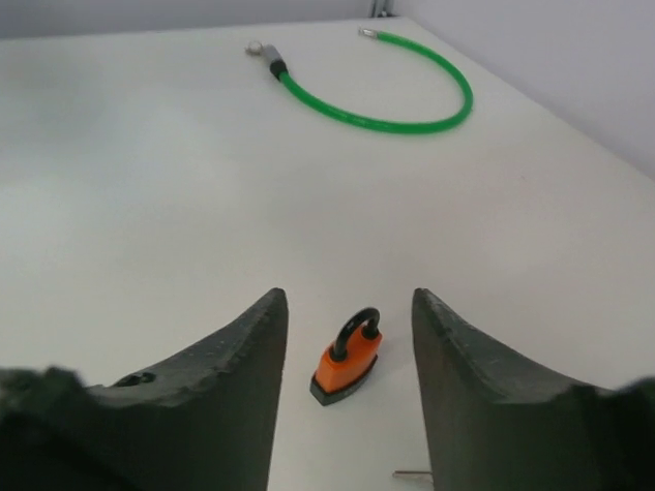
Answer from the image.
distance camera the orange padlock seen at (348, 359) 10.1 inches
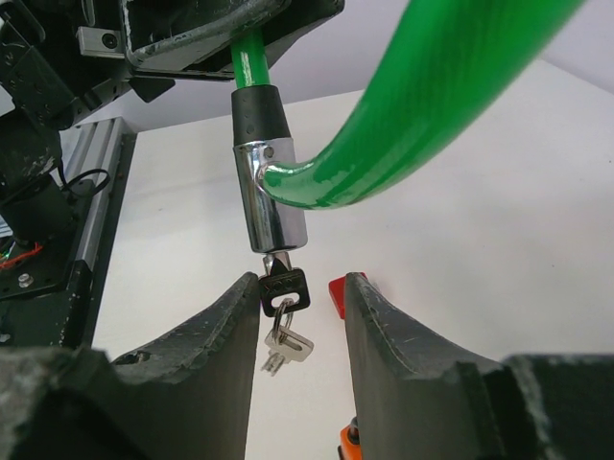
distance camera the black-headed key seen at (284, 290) 5.5 inches
